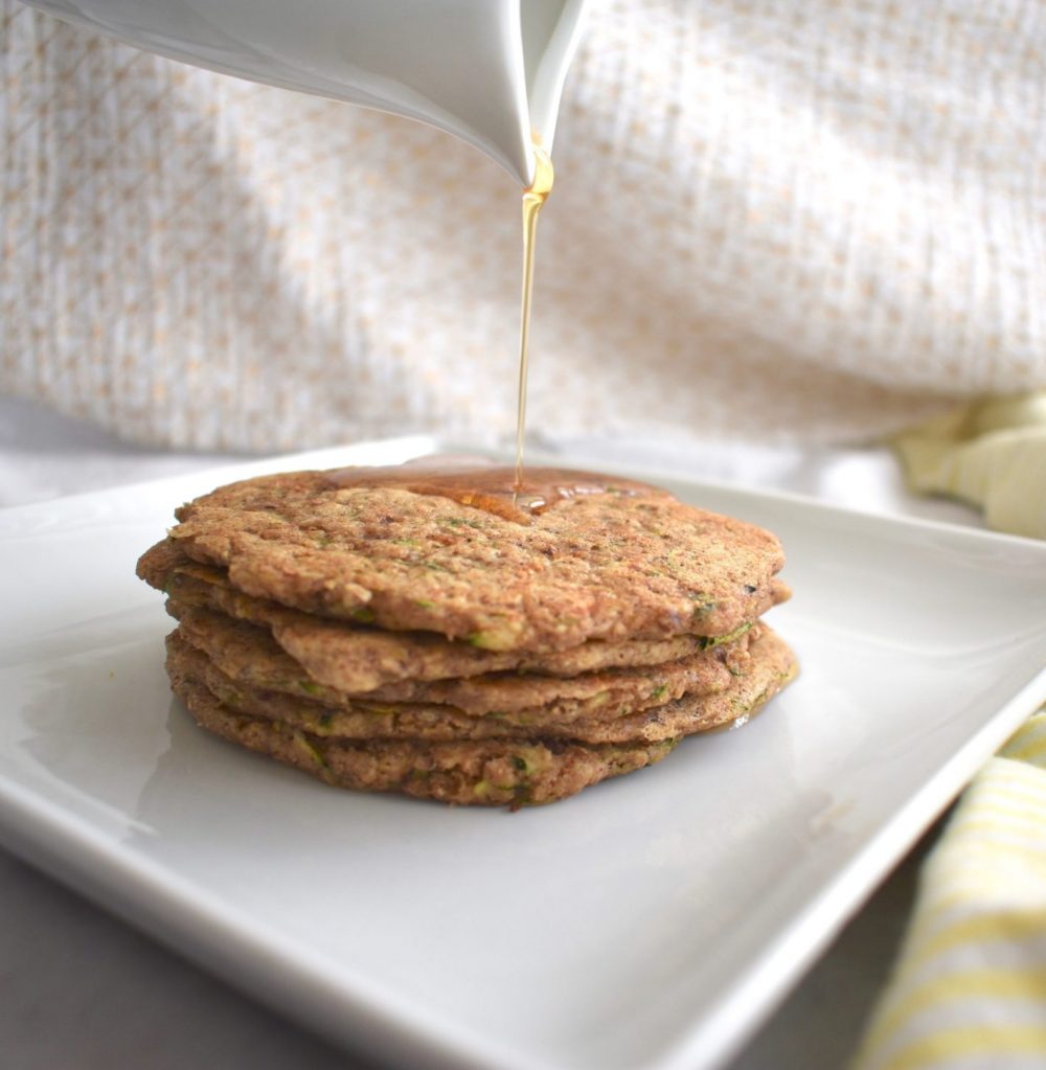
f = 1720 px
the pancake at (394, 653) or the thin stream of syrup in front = the pancake
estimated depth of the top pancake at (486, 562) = 272mm
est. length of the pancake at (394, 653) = 96mm
